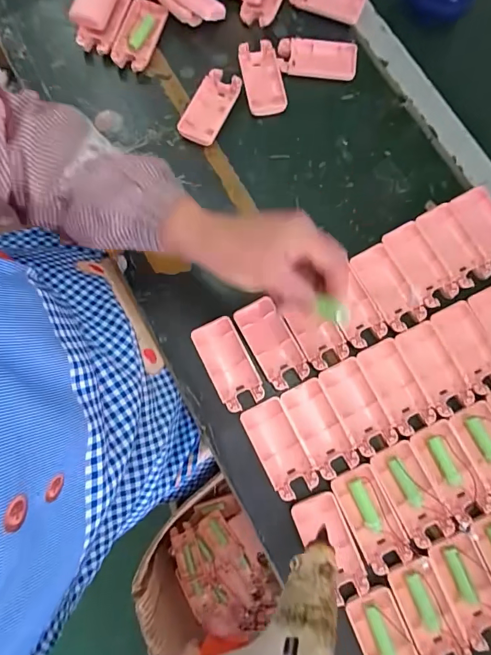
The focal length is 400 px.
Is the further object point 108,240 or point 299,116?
point 299,116

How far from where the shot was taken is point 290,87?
50.1 centimetres

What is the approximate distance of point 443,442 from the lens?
39.9 centimetres

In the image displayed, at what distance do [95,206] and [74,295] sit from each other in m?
0.111

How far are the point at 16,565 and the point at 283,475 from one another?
0.246 metres

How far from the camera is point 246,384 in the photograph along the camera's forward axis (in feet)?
1.368

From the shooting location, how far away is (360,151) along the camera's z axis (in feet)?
1.577

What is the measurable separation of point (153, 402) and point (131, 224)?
0.180 metres

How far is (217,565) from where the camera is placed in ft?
2.390

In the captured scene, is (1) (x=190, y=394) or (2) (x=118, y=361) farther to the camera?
(1) (x=190, y=394)

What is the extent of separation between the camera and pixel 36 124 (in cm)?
29.8

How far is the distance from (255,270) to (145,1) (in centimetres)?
44.6

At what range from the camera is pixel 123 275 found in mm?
441

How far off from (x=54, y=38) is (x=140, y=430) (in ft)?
1.629

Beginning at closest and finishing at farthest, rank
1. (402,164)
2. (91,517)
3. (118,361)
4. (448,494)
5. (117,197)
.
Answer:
(91,517) < (117,197) < (118,361) < (448,494) < (402,164)

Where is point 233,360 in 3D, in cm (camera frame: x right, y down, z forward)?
(-1.2, 3.5, 41.9)

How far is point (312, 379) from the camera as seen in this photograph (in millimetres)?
410

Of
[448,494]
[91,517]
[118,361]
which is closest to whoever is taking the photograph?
[91,517]

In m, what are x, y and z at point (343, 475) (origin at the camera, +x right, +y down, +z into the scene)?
(0.097, 0.145, 0.393)

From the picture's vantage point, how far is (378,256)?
0.439 m

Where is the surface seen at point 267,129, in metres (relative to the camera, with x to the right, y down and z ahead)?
(0.027, -0.239, 0.484)

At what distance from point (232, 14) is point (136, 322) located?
16.23 inches

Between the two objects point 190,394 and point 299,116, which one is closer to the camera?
point 190,394
